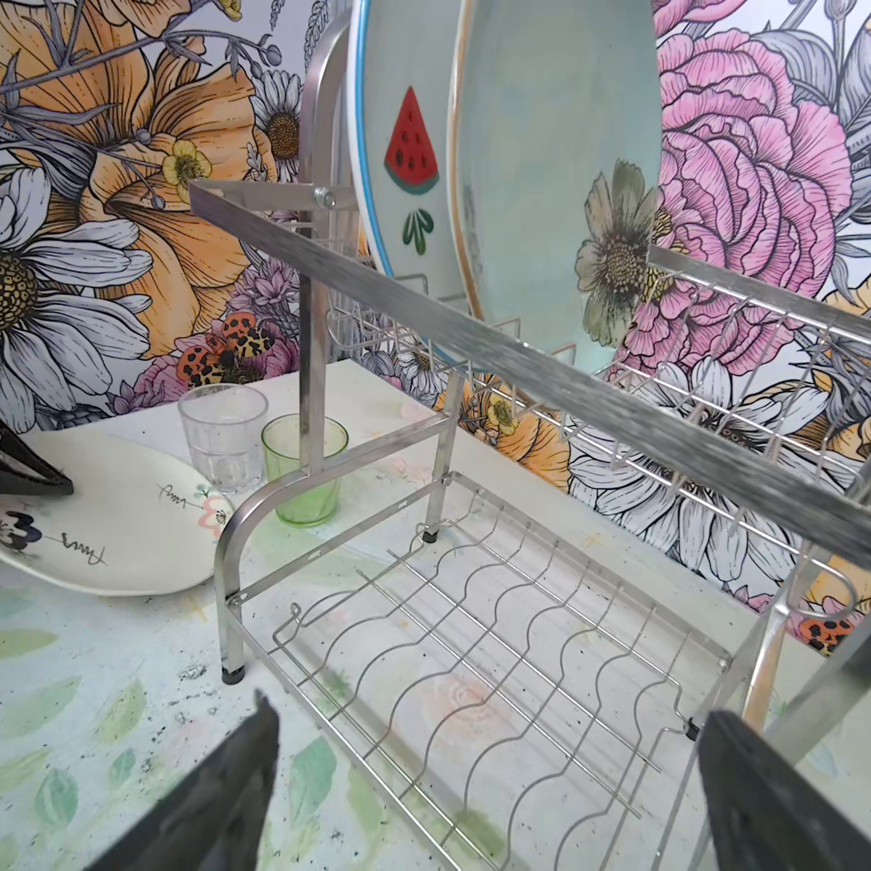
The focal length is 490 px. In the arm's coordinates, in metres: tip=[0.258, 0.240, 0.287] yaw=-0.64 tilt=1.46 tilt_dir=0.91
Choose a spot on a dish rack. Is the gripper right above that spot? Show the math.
Dish rack: at (636, 422)
Spot straight below the gripper: below the picture
Gap right in the picture ≈ 0.031 m
Gap up in the picture ≈ 0.057 m
Picture right, in the arm's axes = (cos(yaw), sin(yaw)) = (cos(-0.64), sin(-0.64)) = (0.802, -0.597)
Picture up, in the arm's axes = (-sin(yaw), cos(yaw)) = (0.597, 0.802)
Move = gap right × picture right + gap up × picture up = 0.031 × (0.802, -0.597) + 0.057 × (0.597, 0.802) = (0.059, 0.027) m
Goal = tip + move = (0.258, 0.240) + (0.059, 0.027) = (0.317, 0.267) m
Length of the move = √(0.059² + 0.027²) = 0.065 m
Lined up (within 0.02 m)? 0.065 ≥ 0.02, so no
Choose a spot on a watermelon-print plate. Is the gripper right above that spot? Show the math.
Watermelon-print plate: at (403, 151)
Spot straight below the gripper: below the picture
Gap right in the picture ≈ -0.050 m
Gap up in the picture ≈ 0.182 m
Picture right, in the arm's axes = (cos(yaw), sin(yaw)) = (cos(-0.64), sin(-0.64)) = (0.802, -0.597)
Picture up, in the arm's axes = (-sin(yaw), cos(yaw)) = (0.597, 0.802)
Move = gap right × picture right + gap up × picture up = -0.050 × (0.802, -0.597) + 0.182 × (0.597, 0.802) = (0.069, 0.176) m
Goal = tip + move = (0.258, 0.240) + (0.069, 0.176) = (0.327, 0.416) m
Length of the move = √(0.069² + 0.176²) = 0.189 m
Lined up (within 0.02 m)? 0.189 ≥ 0.02, so no
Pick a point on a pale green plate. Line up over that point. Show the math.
Pale green plate: at (553, 173)
Spot straight below the gripper: below the picture
Gap right in the picture ≈ 0.018 m
Gap up in the picture ≈ 0.220 m
Picture right, in the arm's axes = (cos(yaw), sin(yaw)) = (cos(-0.64), sin(-0.64)) = (0.802, -0.597)
Picture up, in the arm's axes = (-sin(yaw), cos(yaw)) = (0.597, 0.802)
Move = gap right × picture right + gap up × picture up = 0.018 × (0.802, -0.597) + 0.220 × (0.597, 0.802) = (0.146, 0.166) m
Goal = tip + move = (0.258, 0.240) + (0.146, 0.166) = (0.404, 0.406) m
Length of the move = √(0.146² + 0.166²) = 0.221 m
Lined up to begin with (within 0.02 m)? 0.221 ≥ 0.02, so no
